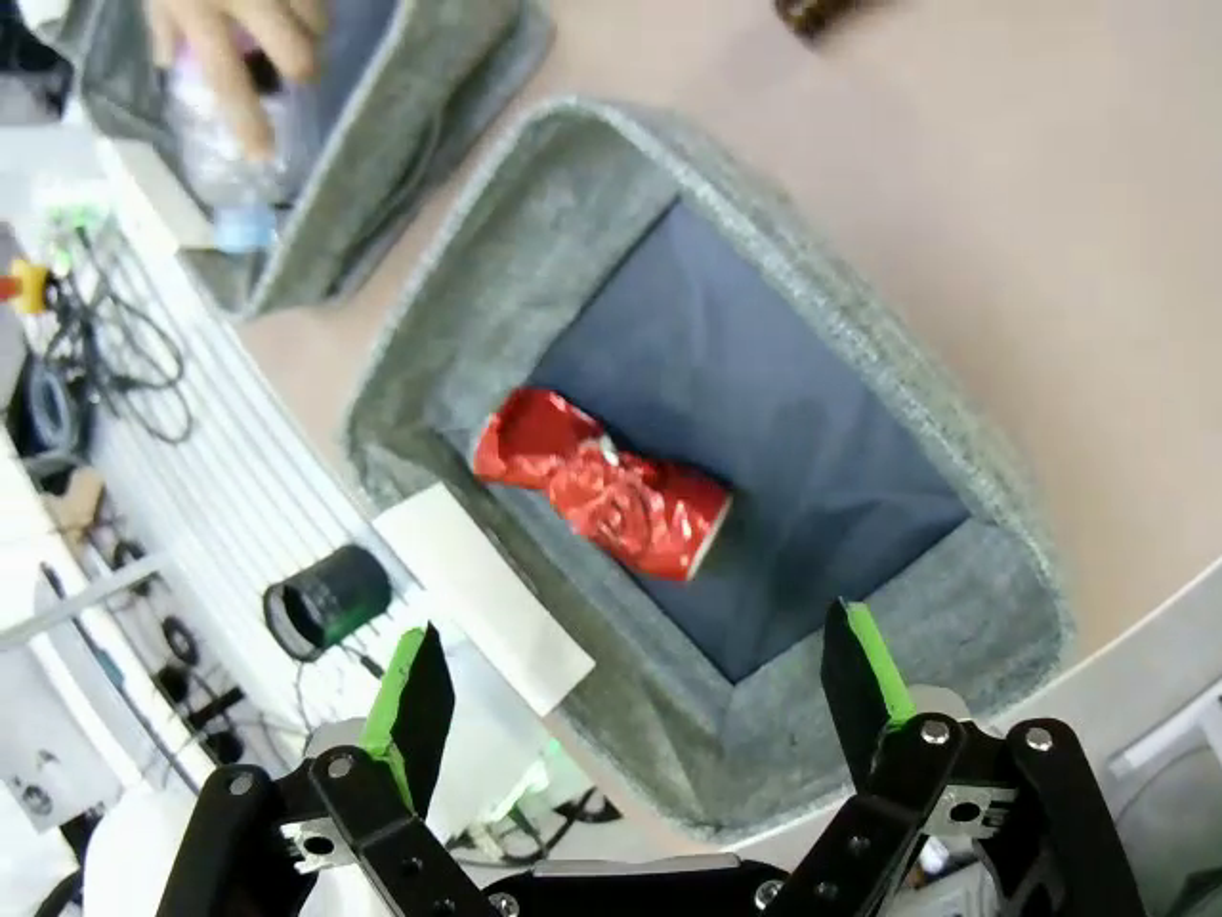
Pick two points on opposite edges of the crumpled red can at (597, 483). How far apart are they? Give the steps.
Physical size ≈ 12.5 cm
Opposite edges: (487, 422), (709, 545)
Apparent size = √((709 − 487)² + (545 − 422)²) = 254 px
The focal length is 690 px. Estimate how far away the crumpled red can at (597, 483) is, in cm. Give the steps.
Distance from the camera = focal length × physical size / apparent size = 690 × 12.5 / 254 = 34.0 cm
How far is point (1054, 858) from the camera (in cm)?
6.7
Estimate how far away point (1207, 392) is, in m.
0.25
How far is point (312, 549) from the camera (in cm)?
59.5
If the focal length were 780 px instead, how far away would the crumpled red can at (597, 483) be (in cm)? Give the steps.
Distance from the camera = focal length × physical size / apparent size = 780 × 12.5 / 254 = 38.4 cm
